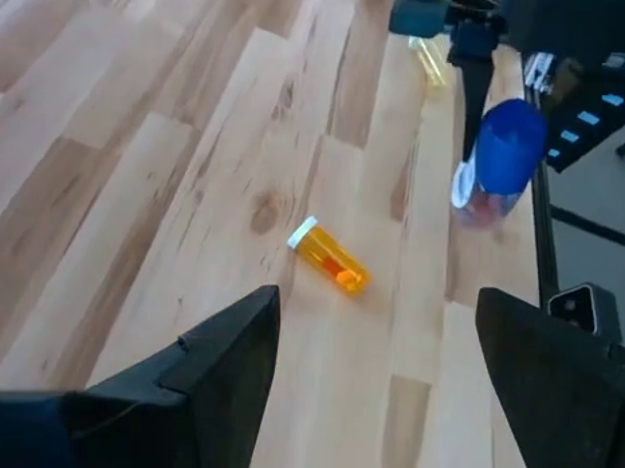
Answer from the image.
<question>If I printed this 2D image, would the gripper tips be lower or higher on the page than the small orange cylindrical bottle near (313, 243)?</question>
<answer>lower</answer>
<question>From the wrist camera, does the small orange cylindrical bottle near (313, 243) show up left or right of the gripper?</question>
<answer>left</answer>
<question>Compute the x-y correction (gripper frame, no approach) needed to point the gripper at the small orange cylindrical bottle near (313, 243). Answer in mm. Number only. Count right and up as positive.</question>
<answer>-36, -60</answer>
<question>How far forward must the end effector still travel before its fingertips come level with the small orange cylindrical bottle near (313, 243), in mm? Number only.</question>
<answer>199</answer>
